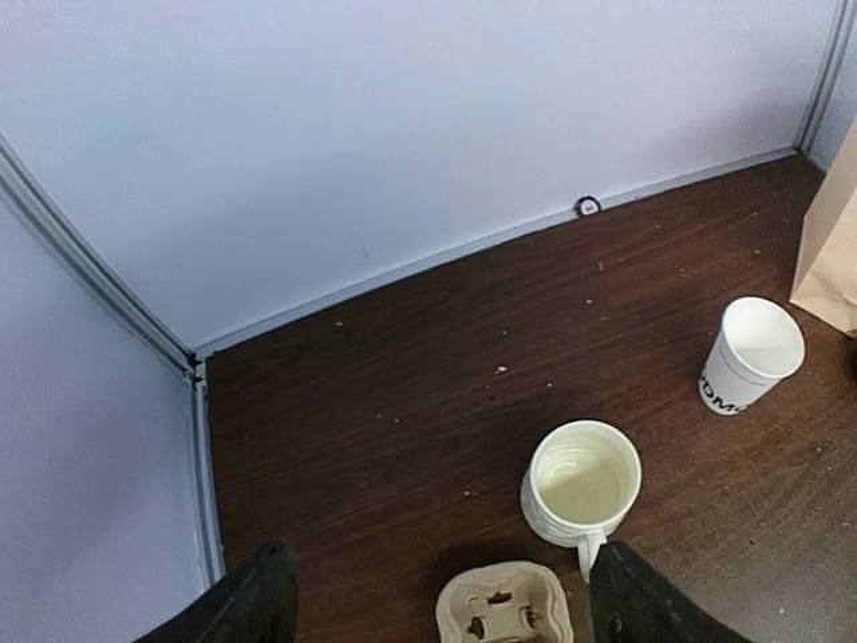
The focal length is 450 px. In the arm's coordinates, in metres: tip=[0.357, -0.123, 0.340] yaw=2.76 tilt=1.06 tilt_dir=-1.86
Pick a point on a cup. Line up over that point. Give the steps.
Cup: at (757, 351)
Where the gripper would land: (498, 605)
Offset right in the picture ≈ 0.282 m
Offset up in the picture ≈ 0.202 m
Picture right, in the arm's axes = (cos(yaw), sin(yaw)) = (cos(2.76), sin(2.76)) = (-0.928, 0.372)
Picture up, in the arm's axes = (-sin(yaw), cos(yaw)) = (-0.372, -0.928)
Move = offset right × picture right + offset up × picture up = 0.282 × (-0.928, 0.372) + 0.202 × (-0.372, -0.928) = (-0.337, -0.083) m
Goal = tip + move = (0.357, -0.123) + (-0.337, -0.083) = (0.020, -0.206) m
Distance to move = √((-0.337)² + (-0.083)²) = 0.347 m
Lined up already (within 0.02 m)? 0.347 ≥ 0.02, so no
